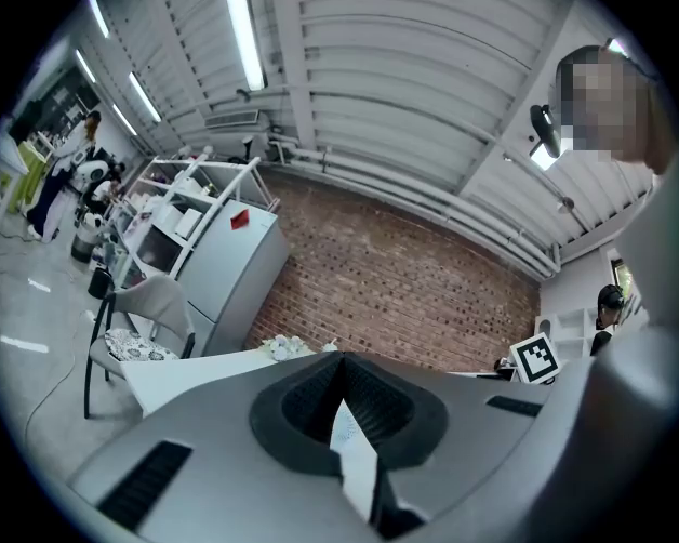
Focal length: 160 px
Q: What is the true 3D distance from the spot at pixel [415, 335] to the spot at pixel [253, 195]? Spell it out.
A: two hundred twenty-seven centimetres
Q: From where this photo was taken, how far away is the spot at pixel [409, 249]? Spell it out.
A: one hundred seventy-one centimetres
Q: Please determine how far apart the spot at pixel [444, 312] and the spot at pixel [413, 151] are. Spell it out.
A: one hundred seventy-seven centimetres
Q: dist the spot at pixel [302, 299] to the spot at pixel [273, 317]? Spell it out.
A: thirty-four centimetres
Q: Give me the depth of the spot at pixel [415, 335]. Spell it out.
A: one hundred forty-three centimetres
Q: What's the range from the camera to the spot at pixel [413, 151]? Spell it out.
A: one hundred forty-eight centimetres
